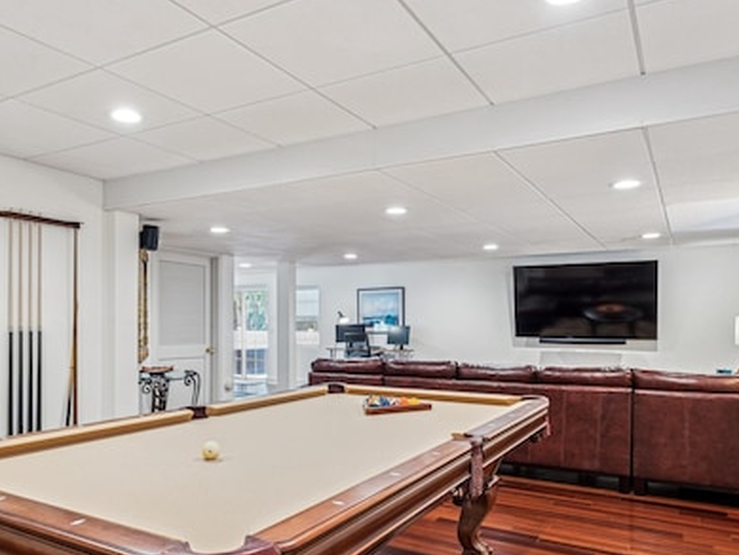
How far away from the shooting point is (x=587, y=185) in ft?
12.6

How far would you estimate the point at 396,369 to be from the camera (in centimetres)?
504

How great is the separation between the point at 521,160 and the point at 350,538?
96.6 inches

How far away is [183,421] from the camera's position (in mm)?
2413

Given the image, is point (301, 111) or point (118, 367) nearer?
point (301, 111)

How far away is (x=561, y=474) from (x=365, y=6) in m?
4.06

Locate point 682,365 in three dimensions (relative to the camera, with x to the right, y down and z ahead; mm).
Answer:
(3984, 1155, 7587)

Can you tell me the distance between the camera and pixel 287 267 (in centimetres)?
832

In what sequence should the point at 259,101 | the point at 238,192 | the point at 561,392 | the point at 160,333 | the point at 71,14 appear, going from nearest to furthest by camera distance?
the point at 71,14 < the point at 259,101 < the point at 238,192 < the point at 561,392 < the point at 160,333

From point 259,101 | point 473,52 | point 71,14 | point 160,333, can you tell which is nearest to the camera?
point 71,14

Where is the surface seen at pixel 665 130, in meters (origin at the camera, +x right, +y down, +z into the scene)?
(1.30, -0.64, 2.71)

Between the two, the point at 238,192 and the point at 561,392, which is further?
the point at 561,392

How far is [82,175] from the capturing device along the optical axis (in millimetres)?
4054

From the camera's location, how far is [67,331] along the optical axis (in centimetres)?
384

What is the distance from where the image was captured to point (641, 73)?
2590mm

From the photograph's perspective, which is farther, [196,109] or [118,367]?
[118,367]

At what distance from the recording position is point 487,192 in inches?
158

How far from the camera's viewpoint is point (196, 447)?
1.94 m

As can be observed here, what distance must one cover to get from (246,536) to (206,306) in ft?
20.6

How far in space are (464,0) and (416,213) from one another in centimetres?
277

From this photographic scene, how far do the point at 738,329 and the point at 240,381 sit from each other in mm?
7406

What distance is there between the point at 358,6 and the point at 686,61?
1.41m

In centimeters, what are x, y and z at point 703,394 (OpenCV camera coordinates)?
(232, 83, 414)
